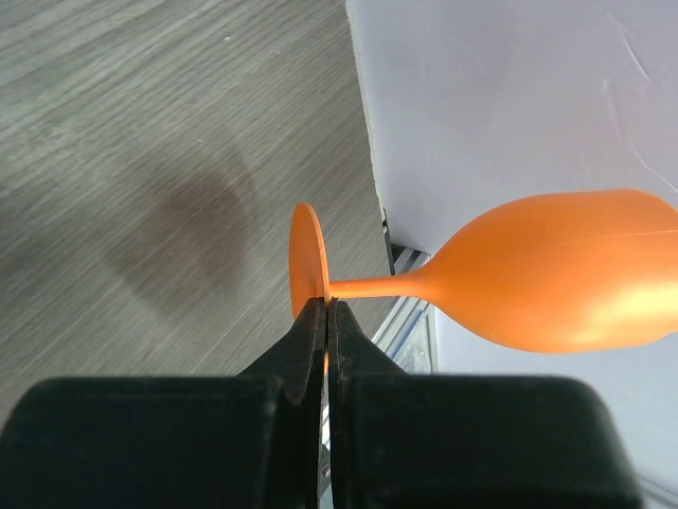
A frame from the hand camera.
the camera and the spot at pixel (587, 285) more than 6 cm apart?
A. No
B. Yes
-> B.
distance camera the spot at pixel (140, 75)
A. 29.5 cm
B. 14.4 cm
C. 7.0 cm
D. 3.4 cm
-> B.
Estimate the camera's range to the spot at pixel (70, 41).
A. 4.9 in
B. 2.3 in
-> A.
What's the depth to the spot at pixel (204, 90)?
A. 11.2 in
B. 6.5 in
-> B.
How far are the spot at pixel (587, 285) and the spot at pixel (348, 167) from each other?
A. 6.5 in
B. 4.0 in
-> A.
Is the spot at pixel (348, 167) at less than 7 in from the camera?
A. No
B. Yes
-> A.
